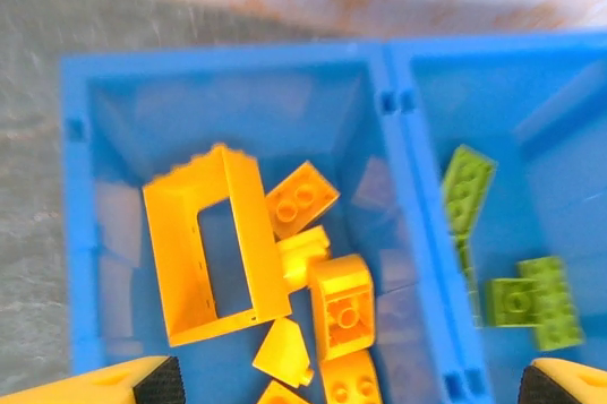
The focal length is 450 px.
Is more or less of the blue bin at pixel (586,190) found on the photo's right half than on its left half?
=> more
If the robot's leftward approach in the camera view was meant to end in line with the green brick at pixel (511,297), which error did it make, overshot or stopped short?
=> overshot
